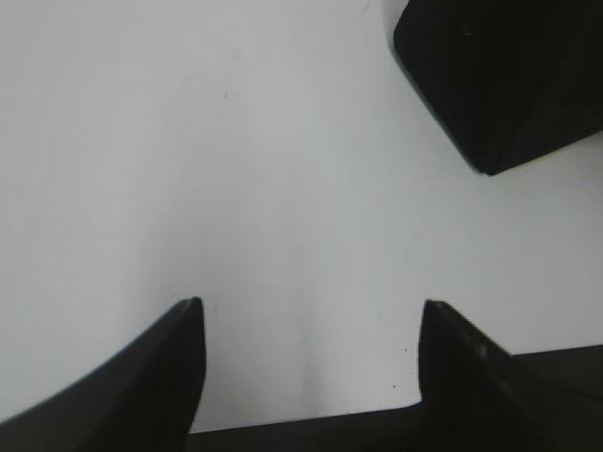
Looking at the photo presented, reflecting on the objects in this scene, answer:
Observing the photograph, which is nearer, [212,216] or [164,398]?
[164,398]

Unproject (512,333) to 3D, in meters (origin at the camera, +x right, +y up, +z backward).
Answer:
(0.154, -0.090, -0.341)

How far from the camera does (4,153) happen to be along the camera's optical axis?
0.387 meters

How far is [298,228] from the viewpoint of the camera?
36.4cm

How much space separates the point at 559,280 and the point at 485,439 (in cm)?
32.6

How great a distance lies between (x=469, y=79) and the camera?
1.183 ft

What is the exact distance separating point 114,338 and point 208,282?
7.4cm

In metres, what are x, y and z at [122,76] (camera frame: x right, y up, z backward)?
(-0.162, 0.121, -0.422)

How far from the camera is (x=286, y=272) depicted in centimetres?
35.0

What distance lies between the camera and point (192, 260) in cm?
35.1

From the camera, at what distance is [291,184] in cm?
38.0

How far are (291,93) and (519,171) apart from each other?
0.207 metres

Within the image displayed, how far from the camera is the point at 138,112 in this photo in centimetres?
40.6

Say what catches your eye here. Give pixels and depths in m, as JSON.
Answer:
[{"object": "bag", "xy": [505, 80], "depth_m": 0.329}]

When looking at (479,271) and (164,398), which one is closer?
(164,398)

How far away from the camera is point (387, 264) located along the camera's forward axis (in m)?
0.356

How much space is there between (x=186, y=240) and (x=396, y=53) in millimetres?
260

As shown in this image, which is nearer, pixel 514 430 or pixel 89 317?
pixel 514 430
